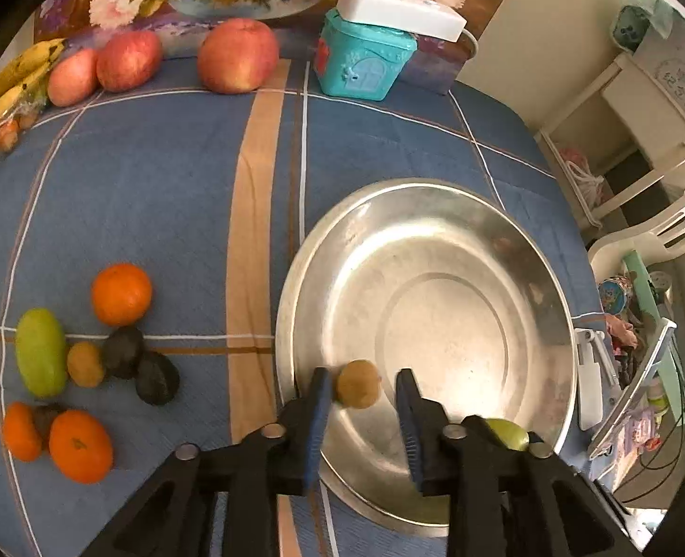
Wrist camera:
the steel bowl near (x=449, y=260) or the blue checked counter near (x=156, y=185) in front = the blue checked counter
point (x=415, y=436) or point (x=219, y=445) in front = point (x=415, y=436)
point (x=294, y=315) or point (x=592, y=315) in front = point (x=294, y=315)
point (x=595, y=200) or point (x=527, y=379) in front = point (x=527, y=379)
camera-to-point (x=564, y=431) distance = 5.8 in
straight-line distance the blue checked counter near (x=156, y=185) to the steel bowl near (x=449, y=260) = 8.6 in
